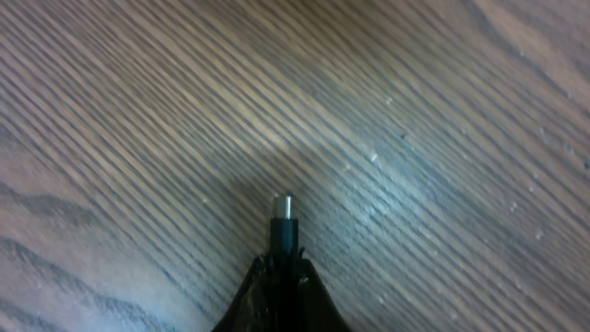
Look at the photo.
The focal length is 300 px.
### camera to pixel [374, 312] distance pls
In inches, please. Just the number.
4

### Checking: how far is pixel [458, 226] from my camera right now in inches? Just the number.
4

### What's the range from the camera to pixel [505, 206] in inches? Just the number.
4

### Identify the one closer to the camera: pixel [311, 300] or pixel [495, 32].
pixel [311, 300]

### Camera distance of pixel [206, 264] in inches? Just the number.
4

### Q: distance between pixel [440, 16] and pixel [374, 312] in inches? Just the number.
5

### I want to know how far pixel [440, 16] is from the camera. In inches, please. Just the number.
5

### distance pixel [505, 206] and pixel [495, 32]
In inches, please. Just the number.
3

